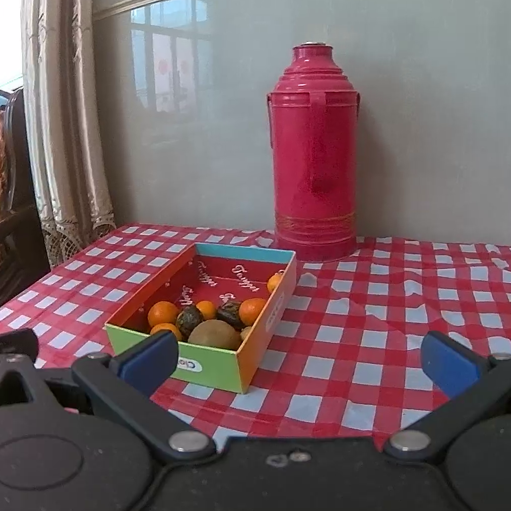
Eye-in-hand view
Question: Give your best guess for how wide the tall red thermos seen at (315, 154) is. Measure in centimeters.
Answer: 13.8

